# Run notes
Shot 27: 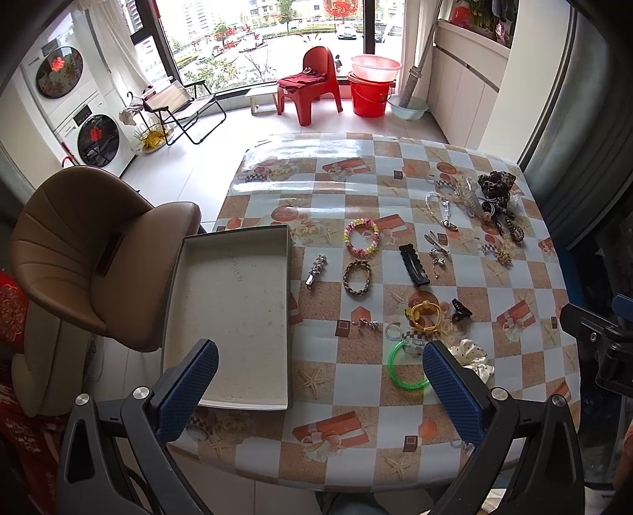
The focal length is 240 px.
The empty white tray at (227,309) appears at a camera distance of 37.8 centimetres.
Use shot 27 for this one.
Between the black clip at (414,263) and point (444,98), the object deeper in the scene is point (444,98).
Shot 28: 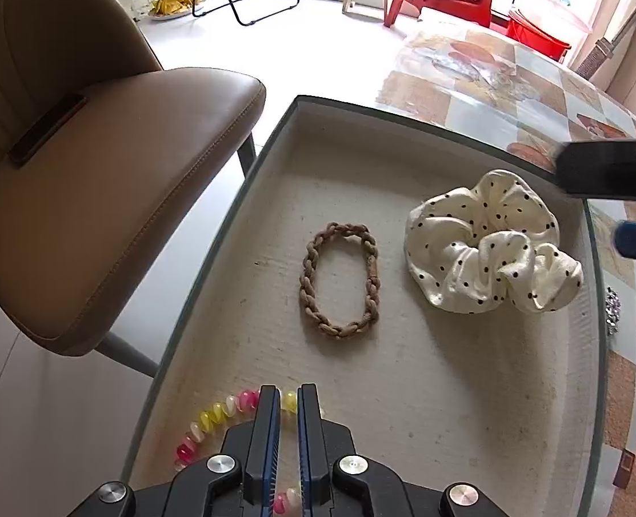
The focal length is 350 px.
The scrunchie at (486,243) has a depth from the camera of 15.7 centimetres.
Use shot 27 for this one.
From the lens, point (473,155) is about 50.8 centimetres away.
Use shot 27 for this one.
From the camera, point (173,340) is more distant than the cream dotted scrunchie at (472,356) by 5.8 centimetres.
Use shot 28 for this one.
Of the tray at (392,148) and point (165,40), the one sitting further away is point (165,40).
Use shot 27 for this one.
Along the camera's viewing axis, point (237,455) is 26.9 centimetres out.
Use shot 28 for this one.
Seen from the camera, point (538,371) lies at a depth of 16.4 centimetres.
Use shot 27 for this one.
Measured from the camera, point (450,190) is 46.6 centimetres away.
